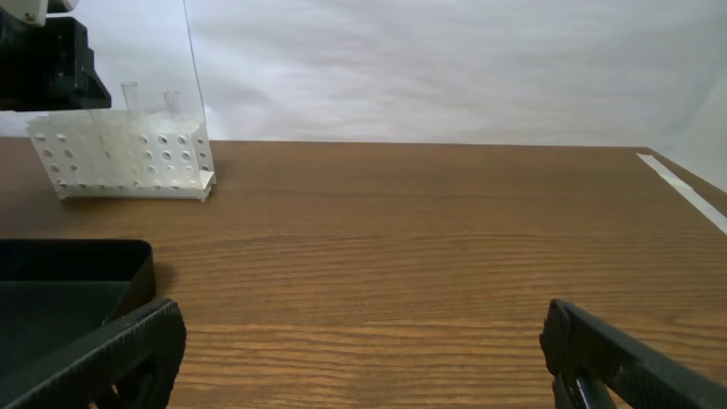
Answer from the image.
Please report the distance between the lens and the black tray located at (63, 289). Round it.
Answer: 32 centimeters
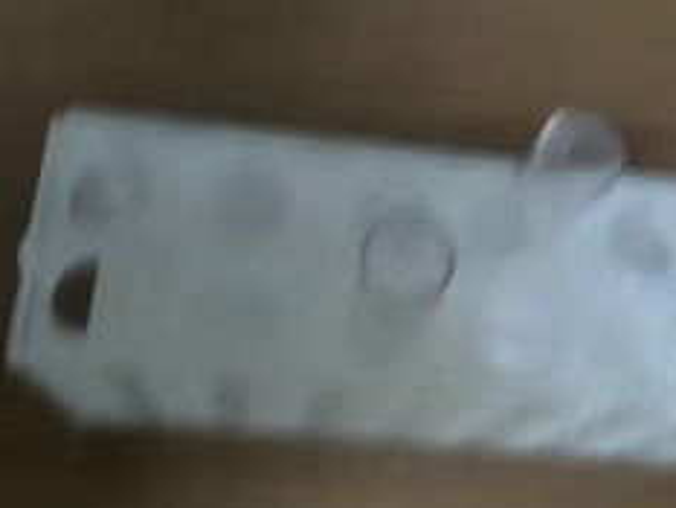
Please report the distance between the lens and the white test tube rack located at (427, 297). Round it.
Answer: 21 centimeters
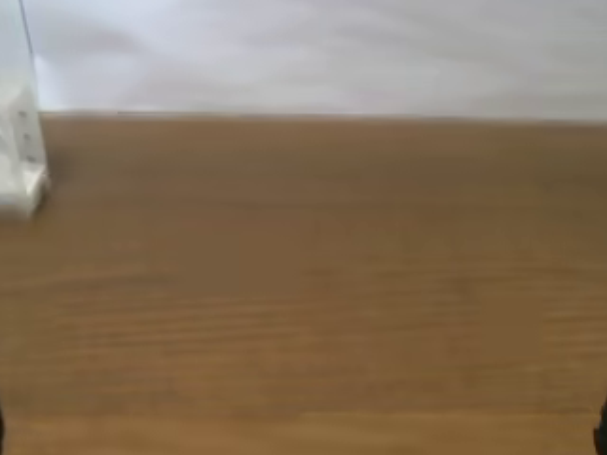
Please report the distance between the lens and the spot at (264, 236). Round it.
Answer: 45 centimeters
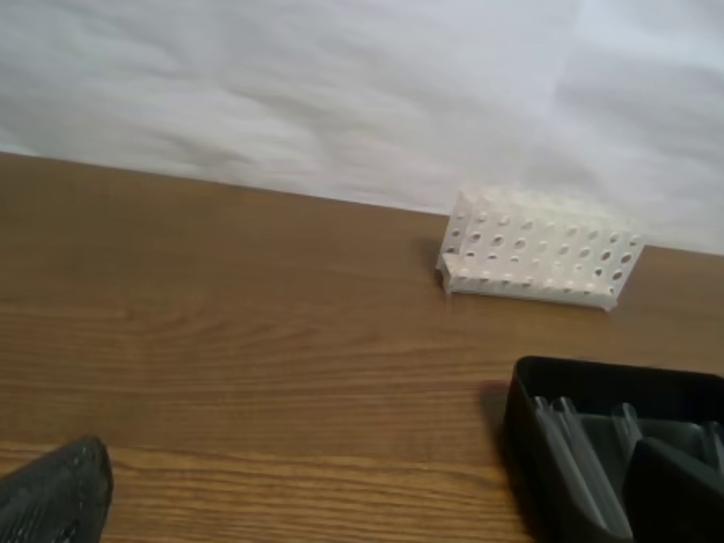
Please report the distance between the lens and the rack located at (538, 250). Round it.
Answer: 48 centimeters
